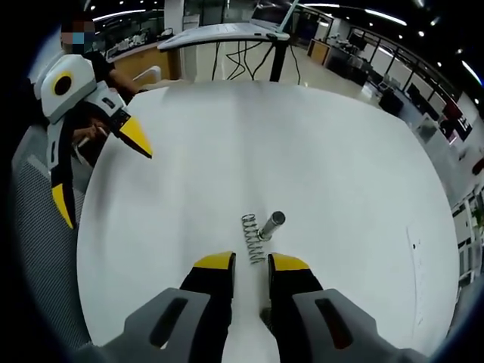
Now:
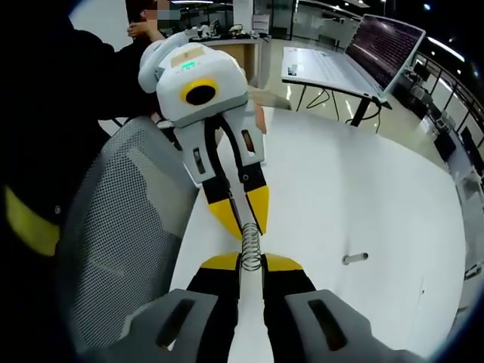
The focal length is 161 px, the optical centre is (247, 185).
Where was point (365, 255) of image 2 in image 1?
[278, 215]
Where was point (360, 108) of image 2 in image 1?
[274, 65]
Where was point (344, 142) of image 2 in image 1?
[248, 95]
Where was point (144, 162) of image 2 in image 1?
[36, 166]
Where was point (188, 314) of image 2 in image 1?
on the gripper
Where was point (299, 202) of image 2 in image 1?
[179, 168]
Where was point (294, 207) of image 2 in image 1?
[172, 175]
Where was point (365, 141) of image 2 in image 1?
[279, 90]
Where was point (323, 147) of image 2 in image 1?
[217, 105]
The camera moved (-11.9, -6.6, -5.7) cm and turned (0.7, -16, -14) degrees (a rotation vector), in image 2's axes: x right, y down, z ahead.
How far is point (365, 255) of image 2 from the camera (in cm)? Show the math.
Same point in image 1: (278, 215)
Lens distortion: too large to triangulate
Depth by eye ≈ 16.8 cm
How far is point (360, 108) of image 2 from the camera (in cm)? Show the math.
Same point in image 1: (274, 65)
Lens distortion: too large to triangulate
Depth by eye ≈ 44.7 cm
